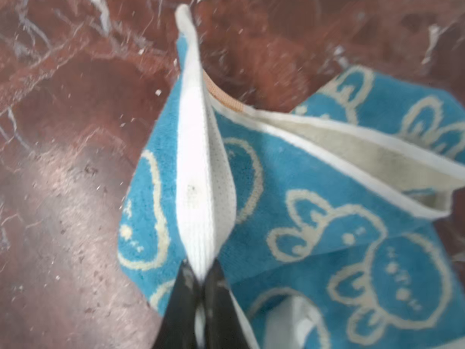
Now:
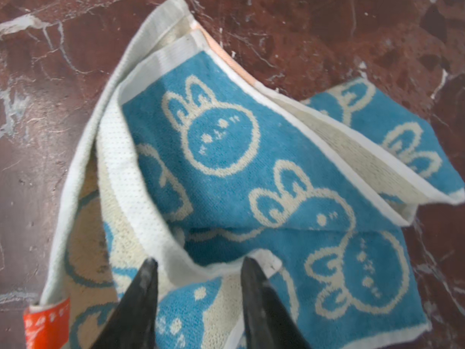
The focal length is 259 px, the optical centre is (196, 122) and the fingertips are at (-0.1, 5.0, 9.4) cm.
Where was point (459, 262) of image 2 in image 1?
out of view
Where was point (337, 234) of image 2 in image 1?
[360, 248]
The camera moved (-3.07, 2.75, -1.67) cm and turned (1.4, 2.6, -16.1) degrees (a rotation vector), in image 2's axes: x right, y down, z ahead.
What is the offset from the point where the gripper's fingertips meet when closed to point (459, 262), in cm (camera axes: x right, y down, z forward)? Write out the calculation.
Match in image 1: out of view, so can't triangulate
Depth by eye ≈ 18.1 cm
Right of the camera ≈ 18.5 cm
Down from the camera ≈ 9.2 cm
Offset = (right, down, depth) - fingertips = (18.5, 9.2, 18.1) - (-0.1, 5.0, 9.4) = (18.6, 4.2, 8.7) cm
Between the fingers? no
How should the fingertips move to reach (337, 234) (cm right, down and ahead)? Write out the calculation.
Match in image 1: (360, 248)
Lens distortion: small
With the camera's turn undone = (360, 248) rotated by (-1.4, -2.6, 16.1) degrees = (305, 291)
Parallax in y = 291 - 234 = 57 px
Pixels from centre = 291 - 122 = 169 px
Depth = (focal length × move down - pixels from centre × move ahead) / parallax = (259 × 2.75 - 169 × (-1.67)) / 57 = (712.25 - (-282.23)) / 57 = 994.48 / 57 = 17.4 cm
Right of the camera ≈ 9.5 cm
Down from the camera ≈ 7.1 cm
Offset = (right, down, depth) - fingertips = (9.5, 7.1, 17.4) - (-0.1, 5.0, 9.4) = (9.6, 2.1, 8.0) cm
Between the fingers? no
